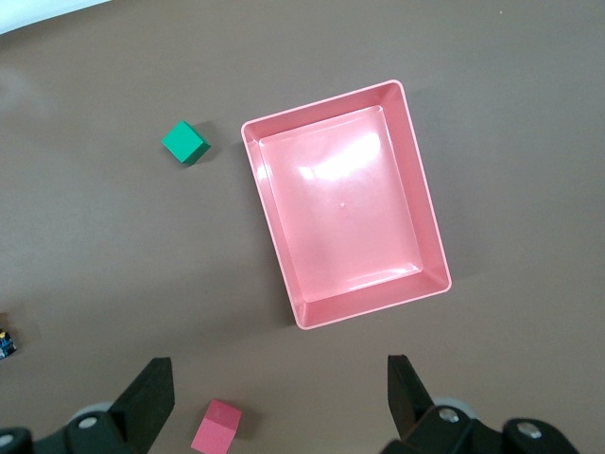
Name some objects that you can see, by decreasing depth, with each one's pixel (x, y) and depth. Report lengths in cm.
pink plastic tray: [342, 186]; 62.8 cm
pink block: [216, 431]; 60.6 cm
green cube: [183, 142]; 58.0 cm

